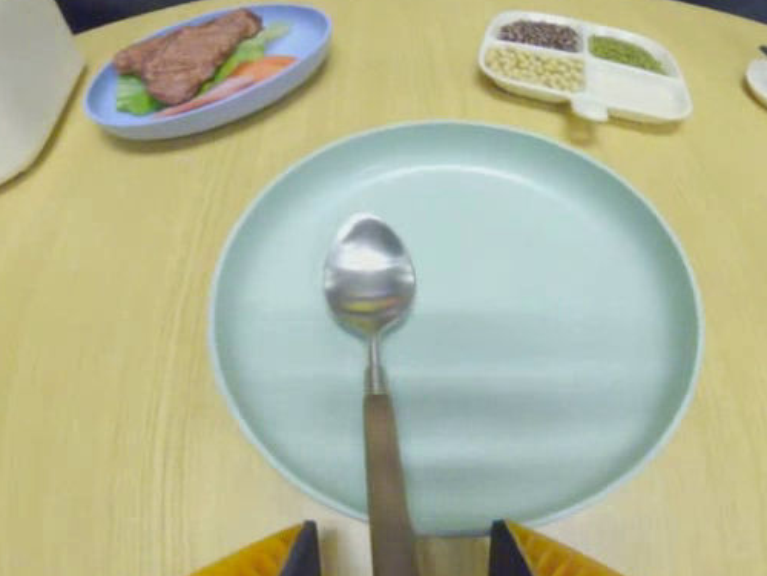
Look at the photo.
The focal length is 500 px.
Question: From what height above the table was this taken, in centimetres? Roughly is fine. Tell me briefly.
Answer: The camera is at 20 cm.

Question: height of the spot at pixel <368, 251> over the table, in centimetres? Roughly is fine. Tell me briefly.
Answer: It's 2 cm up.

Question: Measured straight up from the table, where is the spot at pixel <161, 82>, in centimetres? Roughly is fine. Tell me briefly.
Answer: It's 4 cm up.

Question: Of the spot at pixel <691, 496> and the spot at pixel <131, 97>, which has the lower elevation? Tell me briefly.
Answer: The spot at pixel <691, 496> is lower.

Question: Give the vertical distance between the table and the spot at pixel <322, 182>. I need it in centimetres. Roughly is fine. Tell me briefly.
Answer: It's 2 cm up.

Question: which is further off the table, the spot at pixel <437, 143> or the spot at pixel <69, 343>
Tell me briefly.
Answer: The spot at pixel <437, 143> is higher.

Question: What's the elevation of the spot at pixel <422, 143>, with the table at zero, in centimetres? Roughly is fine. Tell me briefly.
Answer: It's 2 cm up.

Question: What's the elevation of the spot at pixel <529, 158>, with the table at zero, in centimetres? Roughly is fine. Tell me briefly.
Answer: Its height is 2 cm.

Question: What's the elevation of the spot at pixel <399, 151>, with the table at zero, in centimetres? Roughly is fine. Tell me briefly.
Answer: Its height is 2 cm.

